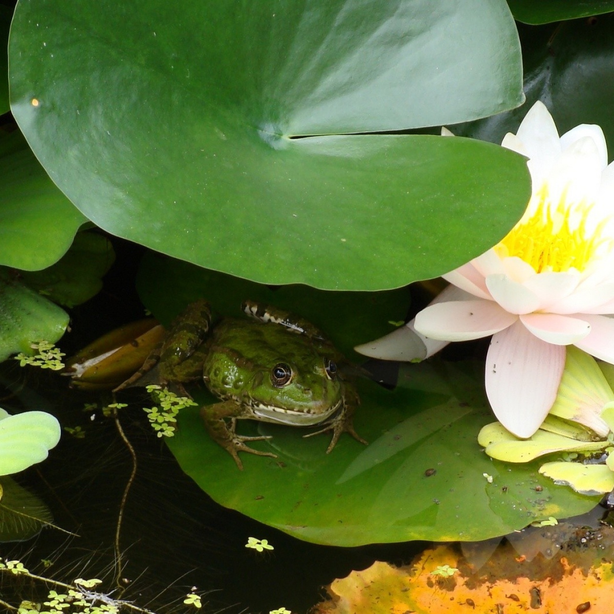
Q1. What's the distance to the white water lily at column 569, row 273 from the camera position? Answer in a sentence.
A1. In this image, the depth of the white water lily at column 569, row 273 is roughly 12.3 in.

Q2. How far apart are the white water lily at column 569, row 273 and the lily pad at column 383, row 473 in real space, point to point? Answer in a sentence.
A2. The real-world distance between the white water lily at column 569, row 273 and the lily pad at column 383, row 473 is approximately 3.6 in.

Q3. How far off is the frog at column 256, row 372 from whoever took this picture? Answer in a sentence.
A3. Seen from the camera, the frog at column 256, row 372 lies at a depth of 15.1 in.

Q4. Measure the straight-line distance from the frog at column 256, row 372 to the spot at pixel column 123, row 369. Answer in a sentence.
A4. The 3D distance between the frog at column 256, row 372 and the spot at pixel column 123, row 369 comes to 2.0 in.

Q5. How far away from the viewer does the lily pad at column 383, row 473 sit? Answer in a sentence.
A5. The estimated depth of the lily pad at column 383, row 473 from the camera is 13.2 in.

